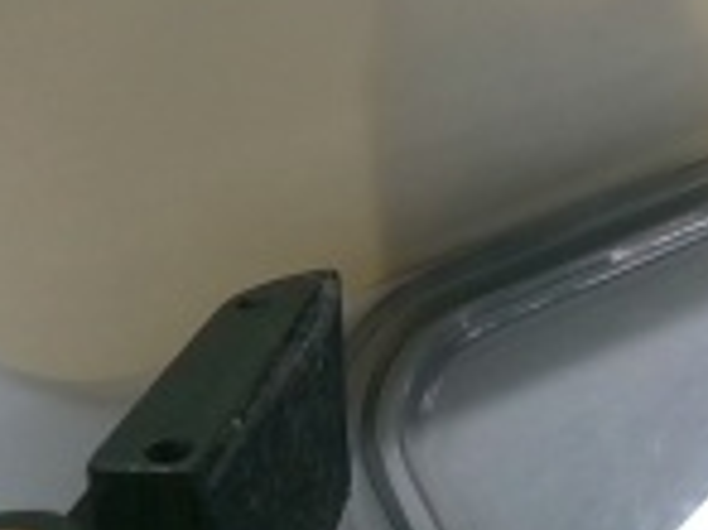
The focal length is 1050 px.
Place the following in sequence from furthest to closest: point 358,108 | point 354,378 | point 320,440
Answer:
point 354,378 → point 358,108 → point 320,440

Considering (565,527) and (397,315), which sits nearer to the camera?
(565,527)

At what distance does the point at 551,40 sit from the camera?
0.413ft

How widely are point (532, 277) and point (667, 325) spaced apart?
0.021 metres

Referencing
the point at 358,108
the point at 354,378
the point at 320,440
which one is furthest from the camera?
the point at 354,378

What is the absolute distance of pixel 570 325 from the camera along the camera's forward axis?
14.8 cm

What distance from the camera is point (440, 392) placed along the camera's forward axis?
143 mm

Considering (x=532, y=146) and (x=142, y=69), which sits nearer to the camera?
(x=142, y=69)

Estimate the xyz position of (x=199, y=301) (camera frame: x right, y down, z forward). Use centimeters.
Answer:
(-1.9, 0.5, 13.9)

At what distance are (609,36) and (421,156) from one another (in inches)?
1.11

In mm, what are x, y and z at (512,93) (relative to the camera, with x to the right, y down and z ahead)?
(20, -22, 131)

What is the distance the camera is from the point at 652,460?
0.133m

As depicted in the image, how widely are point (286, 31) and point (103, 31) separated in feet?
0.059

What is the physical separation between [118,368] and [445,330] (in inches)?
1.74

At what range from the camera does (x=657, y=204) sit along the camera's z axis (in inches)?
6.18

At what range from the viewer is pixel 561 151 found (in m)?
0.144

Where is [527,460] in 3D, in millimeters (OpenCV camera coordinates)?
(23, 26, 135)

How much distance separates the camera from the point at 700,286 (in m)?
0.150

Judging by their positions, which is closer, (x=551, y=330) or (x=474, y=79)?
(x=474, y=79)

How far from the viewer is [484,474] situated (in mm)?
134

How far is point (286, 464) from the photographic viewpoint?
0.083m

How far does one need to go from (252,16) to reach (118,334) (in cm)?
5.2

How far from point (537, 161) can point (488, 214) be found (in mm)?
11
